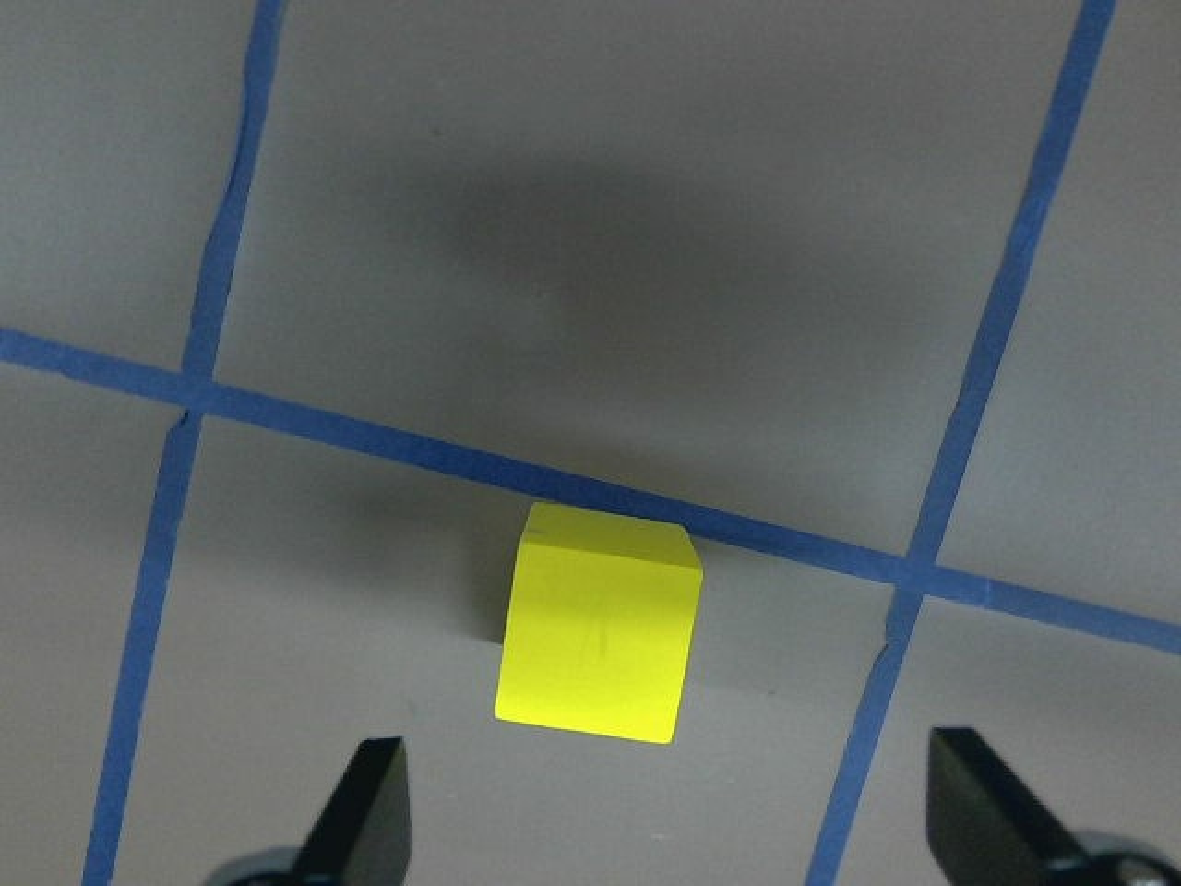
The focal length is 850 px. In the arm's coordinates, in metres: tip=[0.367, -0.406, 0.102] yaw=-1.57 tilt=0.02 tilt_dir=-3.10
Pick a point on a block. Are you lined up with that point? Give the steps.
Block: at (600, 622)
Going straight down, the gripper lands at: (645, 652)
Offset right in the image ≈ -0.011 m
Offset up in the image ≈ 0.008 m
Image right, in the arm's axes = (cos(yaw), sin(yaw)) = (cos(-1.57), sin(-1.57)) = (0.001, -1.000)
Image up, in the arm's axes = (-sin(yaw), cos(yaw)) = (1.000, 0.001)
Move = offset right × image right + offset up × image up = -0.011 × (0.001, -1.000) + 0.008 × (1.000, 0.001) = (0.008, 0.011) m
New position = tip + move = (0.367, -0.406) + (0.008, 0.011) = (0.375, -0.395) m
Length of the move = √(0.008² + 0.011²) = 0.014 m
Lined up (within 0.02 m)? 0.014 < 0.02, so yes
